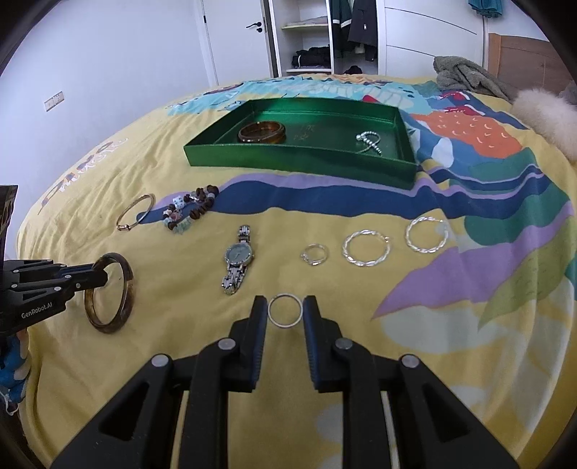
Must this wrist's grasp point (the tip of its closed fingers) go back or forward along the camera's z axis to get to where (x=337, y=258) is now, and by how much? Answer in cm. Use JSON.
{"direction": "forward", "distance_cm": 3.7}

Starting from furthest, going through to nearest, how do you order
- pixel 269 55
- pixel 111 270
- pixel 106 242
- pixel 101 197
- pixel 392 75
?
pixel 269 55 → pixel 392 75 → pixel 101 197 → pixel 106 242 → pixel 111 270

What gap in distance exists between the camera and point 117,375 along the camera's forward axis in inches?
4.56

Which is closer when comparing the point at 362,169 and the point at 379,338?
the point at 379,338

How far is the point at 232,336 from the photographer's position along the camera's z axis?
82mm

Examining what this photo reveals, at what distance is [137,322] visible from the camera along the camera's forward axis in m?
0.146

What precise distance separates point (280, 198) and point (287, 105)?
28.2 centimetres

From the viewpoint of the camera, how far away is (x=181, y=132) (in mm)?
410

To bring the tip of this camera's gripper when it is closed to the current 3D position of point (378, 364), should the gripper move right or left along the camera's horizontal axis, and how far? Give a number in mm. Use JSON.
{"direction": "right", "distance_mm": 33}

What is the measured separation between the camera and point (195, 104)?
613mm

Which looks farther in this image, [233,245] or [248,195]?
[248,195]

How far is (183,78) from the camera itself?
165.9cm

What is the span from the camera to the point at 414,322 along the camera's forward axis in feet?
0.378

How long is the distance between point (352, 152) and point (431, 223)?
104 millimetres

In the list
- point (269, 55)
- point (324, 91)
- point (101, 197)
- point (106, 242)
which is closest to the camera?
point (106, 242)

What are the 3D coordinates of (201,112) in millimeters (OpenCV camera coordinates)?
(-227, -354, 496)

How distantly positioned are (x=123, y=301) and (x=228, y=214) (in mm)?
130

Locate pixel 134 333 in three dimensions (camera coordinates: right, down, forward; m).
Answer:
(-0.125, 0.075, 0.140)

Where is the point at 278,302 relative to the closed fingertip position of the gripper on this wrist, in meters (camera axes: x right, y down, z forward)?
(-0.006, 0.004, 0.019)

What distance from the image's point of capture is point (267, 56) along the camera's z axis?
4.790ft

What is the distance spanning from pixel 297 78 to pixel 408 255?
0.897 m

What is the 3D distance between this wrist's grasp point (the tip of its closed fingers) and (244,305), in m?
0.037

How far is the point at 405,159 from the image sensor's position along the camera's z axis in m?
0.233

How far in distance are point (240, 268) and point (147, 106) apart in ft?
7.251

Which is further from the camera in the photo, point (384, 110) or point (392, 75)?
point (392, 75)

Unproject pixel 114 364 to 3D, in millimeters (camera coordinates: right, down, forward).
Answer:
(-142, 101, 122)

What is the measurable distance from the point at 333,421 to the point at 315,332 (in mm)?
64
